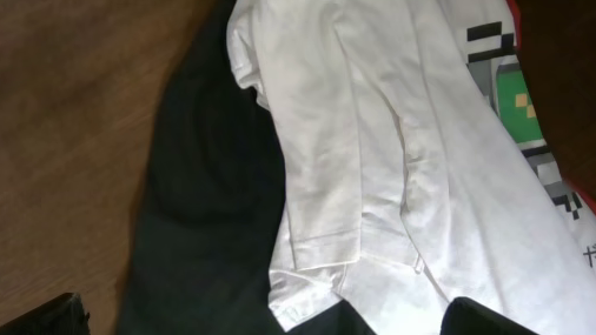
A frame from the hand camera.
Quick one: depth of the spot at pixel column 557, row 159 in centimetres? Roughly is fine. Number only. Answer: 33
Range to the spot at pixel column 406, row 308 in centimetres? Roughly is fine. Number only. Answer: 27
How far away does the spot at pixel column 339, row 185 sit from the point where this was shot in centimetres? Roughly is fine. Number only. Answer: 27
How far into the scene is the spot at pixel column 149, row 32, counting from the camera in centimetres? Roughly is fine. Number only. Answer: 29
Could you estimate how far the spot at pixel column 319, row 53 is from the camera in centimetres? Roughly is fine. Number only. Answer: 28
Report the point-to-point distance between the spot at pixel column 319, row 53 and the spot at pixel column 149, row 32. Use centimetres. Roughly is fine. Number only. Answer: 14
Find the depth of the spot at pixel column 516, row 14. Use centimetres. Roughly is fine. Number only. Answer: 32
